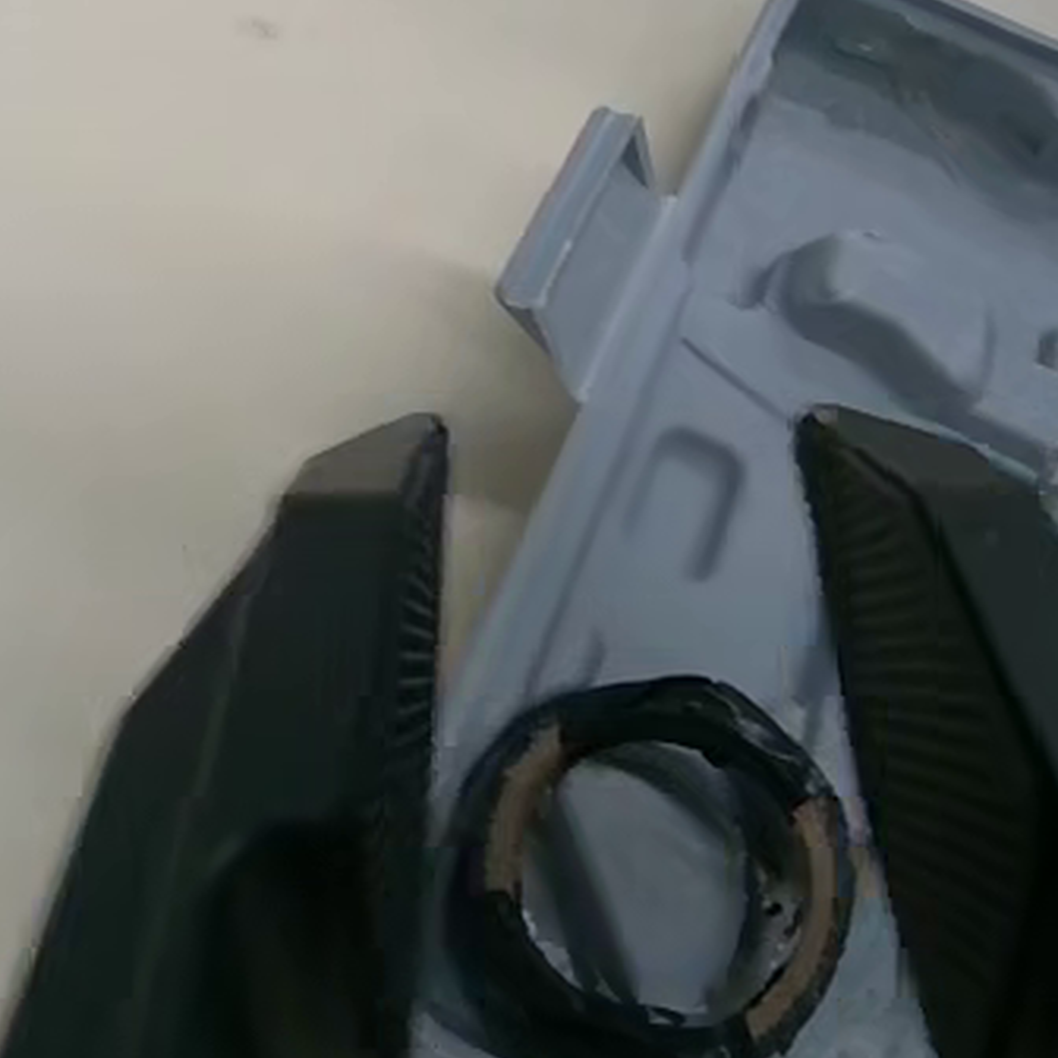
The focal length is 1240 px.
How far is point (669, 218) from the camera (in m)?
0.184
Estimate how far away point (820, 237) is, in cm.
21.3
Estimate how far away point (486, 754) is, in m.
0.147
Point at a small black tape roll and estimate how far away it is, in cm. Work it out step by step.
Location: (593, 1043)
Endpoints: (451, 887), (854, 887)
Apparent span = 854 - 451 = 403 px
True span: about 4.6 cm
Distance = focal length * true span / apparent span = 1240 * 4.6 / 403 = 14.2 cm
